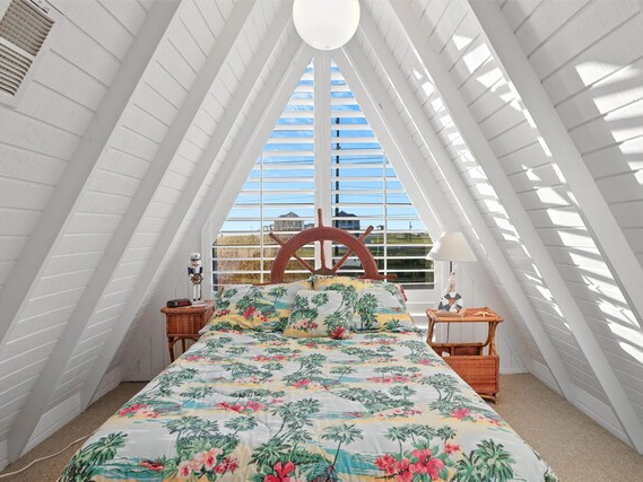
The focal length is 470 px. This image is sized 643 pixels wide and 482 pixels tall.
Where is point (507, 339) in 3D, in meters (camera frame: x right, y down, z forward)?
(1.48, 0.78, 3.73)

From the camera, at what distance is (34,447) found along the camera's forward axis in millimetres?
2602

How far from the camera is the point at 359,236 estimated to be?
372 centimetres

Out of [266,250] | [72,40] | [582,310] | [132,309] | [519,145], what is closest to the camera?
[72,40]

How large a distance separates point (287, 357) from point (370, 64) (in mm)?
2256

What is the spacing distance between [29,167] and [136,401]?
0.89 metres

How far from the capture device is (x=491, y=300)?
145 inches

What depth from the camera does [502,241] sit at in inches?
113

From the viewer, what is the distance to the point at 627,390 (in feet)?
7.64

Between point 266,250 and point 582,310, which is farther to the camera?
point 266,250

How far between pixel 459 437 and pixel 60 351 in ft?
6.62

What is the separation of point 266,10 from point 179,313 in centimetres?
198

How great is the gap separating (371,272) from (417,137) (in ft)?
3.46

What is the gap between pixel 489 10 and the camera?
162 cm

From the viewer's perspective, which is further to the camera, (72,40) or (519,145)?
(519,145)

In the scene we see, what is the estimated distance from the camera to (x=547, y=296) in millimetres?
2601

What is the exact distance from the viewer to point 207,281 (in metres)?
3.78

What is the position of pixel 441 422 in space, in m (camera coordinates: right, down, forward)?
(0.39, 0.59, 1.53)

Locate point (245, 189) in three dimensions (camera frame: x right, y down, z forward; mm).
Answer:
(-595, -409, 3747)

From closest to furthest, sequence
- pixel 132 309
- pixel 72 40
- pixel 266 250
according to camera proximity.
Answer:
pixel 72 40, pixel 132 309, pixel 266 250

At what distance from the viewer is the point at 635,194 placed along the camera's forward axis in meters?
1.44

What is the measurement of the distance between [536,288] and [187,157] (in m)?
2.17

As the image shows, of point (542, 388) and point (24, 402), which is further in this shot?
point (542, 388)
